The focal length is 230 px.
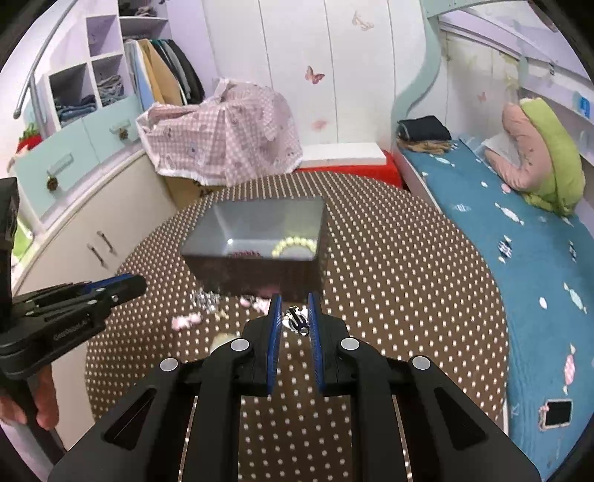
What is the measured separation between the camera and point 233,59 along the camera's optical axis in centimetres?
110.8

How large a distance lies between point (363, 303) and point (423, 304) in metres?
0.07

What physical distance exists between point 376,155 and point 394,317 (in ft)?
4.23

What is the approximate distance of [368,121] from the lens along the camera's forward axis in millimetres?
1360

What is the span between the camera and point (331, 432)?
13.8 centimetres

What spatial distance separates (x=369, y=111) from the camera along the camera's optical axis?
1.31 m

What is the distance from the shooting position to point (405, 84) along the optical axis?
3.630 feet

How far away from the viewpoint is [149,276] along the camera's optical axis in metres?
0.30

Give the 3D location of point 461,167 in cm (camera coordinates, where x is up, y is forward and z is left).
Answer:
(45.3, 99.1, -95.9)

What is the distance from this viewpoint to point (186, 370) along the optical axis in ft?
0.21

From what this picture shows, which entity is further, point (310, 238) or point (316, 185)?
point (316, 185)

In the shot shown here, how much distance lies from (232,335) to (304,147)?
1512 mm

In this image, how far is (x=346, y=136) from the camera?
1465 millimetres

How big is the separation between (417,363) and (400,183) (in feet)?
4.70

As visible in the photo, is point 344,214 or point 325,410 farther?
point 344,214

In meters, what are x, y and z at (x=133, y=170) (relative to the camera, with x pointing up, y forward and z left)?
(0.338, 0.797, 0.707)

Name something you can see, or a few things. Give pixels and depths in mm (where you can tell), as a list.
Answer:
- small black-and-white striped charm (296, 319)
- blue bed (520, 237)
- silver chain (203, 298)
- pale stone (220, 340)
- pink-white charm (185, 320): 233 mm

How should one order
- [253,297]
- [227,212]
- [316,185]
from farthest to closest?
[316,185]
[227,212]
[253,297]
